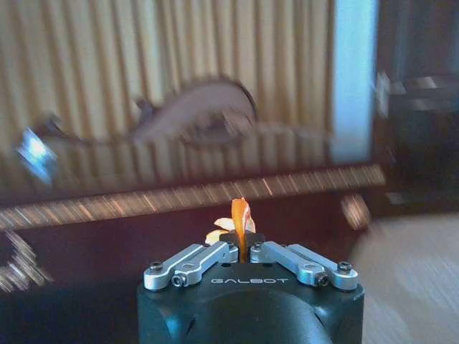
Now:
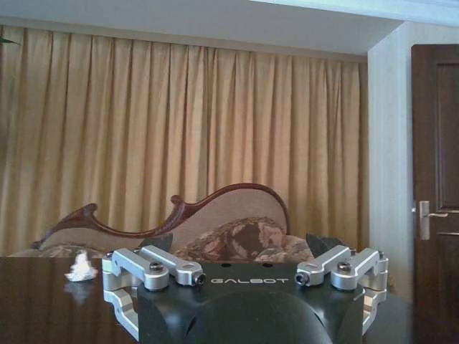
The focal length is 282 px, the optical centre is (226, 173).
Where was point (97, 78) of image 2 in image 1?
out of view
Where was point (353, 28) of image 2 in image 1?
out of view
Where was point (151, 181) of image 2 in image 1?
[111, 86]
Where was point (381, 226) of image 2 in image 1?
[345, 108]
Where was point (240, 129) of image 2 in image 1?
[199, 17]
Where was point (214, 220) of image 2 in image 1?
[181, 116]
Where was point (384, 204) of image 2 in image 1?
[348, 86]
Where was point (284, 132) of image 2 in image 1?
[247, 16]
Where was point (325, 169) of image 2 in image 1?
[293, 56]
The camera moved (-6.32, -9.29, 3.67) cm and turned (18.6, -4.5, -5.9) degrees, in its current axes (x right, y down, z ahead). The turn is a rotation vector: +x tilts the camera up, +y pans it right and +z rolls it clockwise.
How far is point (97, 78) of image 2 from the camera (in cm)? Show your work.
Match in image 1: out of view, so can't triangulate
Depth ≈ 244.1 cm
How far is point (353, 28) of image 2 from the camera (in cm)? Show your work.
Match in image 1: out of view, so can't triangulate
Depth ≈ 207.4 cm
